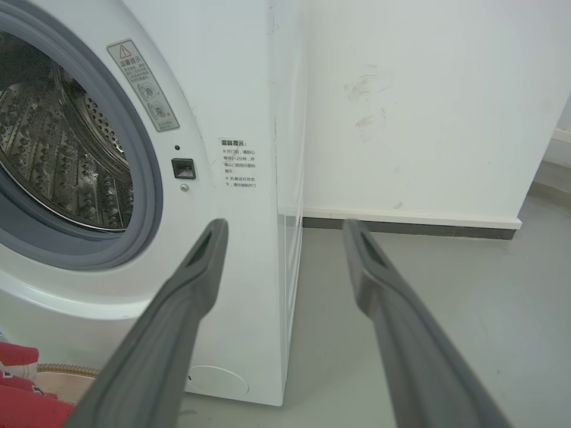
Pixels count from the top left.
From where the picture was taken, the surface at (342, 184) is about 93 centimetres away.
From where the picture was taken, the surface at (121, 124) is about 28 centimetres away.
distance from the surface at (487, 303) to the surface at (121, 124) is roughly 89 centimetres
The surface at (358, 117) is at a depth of 82 centimetres.
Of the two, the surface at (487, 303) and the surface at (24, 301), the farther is the surface at (487, 303).
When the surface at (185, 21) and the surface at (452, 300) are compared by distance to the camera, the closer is the surface at (185, 21).
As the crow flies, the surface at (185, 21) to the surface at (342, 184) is 76 centimetres.
